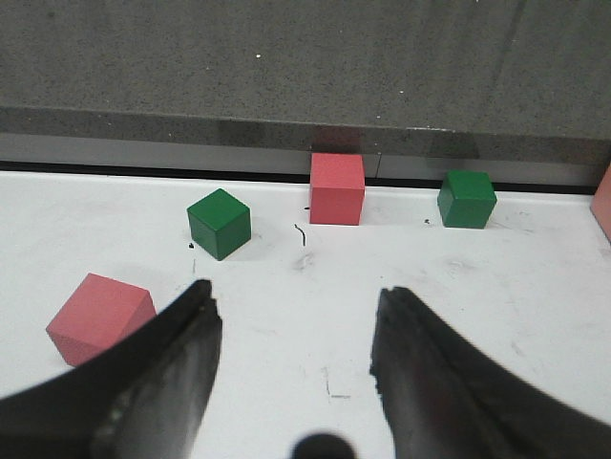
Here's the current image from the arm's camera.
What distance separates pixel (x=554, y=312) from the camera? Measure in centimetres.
around 48.6 cm

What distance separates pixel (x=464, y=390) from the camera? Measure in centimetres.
around 7.5 cm

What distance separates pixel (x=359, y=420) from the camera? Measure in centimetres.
around 39.7 cm

